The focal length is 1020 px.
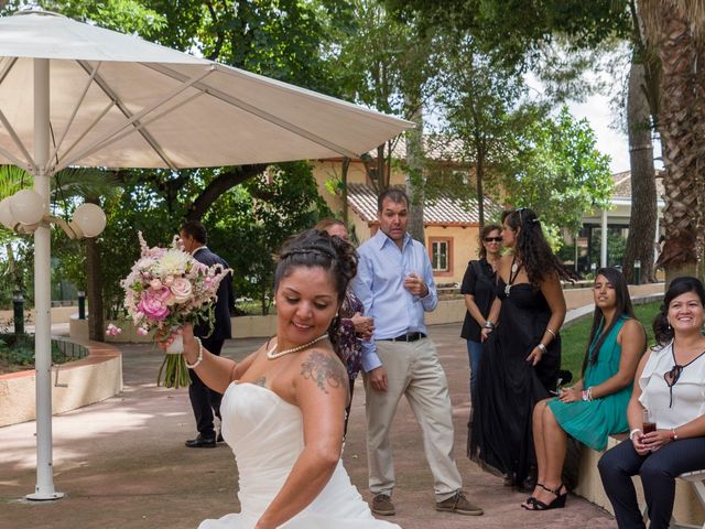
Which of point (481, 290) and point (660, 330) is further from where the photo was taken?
point (481, 290)

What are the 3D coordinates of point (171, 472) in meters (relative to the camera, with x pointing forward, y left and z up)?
(8.08, 1.44, -1.65)

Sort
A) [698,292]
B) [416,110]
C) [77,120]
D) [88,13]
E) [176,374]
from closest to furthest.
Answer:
[176,374] < [698,292] < [77,120] < [88,13] < [416,110]

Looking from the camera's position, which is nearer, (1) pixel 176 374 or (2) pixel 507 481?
(1) pixel 176 374

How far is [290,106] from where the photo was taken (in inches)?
278

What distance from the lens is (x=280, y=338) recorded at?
3.08 metres

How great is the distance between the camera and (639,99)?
2891 cm

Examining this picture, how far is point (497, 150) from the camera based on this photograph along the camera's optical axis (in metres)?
28.4

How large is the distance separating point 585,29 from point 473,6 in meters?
2.12

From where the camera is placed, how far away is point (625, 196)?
59844mm

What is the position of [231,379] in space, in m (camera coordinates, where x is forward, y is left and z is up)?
(3.71, 0.44, -0.42)

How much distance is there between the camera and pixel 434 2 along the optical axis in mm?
18328

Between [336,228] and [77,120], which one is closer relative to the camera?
[336,228]

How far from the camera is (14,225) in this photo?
7148 millimetres

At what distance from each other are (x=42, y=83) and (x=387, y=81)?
19.1 meters

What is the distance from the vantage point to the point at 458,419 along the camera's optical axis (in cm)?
1034

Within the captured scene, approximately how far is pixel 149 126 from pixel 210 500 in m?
3.24

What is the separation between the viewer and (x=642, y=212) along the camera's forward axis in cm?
2808

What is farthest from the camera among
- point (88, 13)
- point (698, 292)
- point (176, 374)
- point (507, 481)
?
point (88, 13)

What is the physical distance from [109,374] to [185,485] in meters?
5.41

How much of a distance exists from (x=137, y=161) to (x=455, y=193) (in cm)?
2177

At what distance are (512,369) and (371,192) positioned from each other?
33.9 m

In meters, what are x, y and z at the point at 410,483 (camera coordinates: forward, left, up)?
(7.52, -0.43, -1.62)
